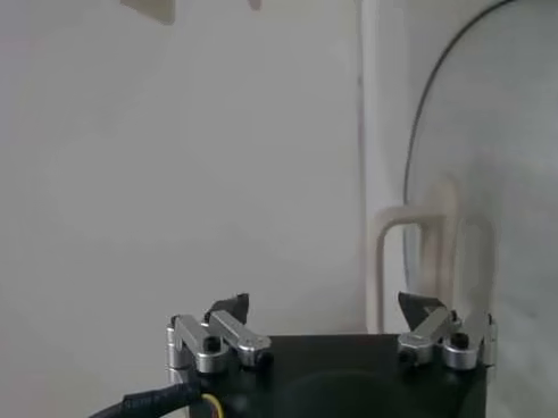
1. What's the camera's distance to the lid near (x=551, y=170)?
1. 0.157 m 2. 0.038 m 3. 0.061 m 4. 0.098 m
1. 0.157 m
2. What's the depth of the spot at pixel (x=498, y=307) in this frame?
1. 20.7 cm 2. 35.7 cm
1. 20.7 cm
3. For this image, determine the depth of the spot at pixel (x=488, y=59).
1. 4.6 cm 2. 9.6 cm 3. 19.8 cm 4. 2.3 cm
3. 19.8 cm
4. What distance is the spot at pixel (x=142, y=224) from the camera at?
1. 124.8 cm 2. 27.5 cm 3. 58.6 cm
3. 58.6 cm
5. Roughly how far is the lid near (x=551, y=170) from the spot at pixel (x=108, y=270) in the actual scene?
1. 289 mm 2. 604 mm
2. 604 mm
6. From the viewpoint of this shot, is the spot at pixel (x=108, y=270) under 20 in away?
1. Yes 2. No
2. No
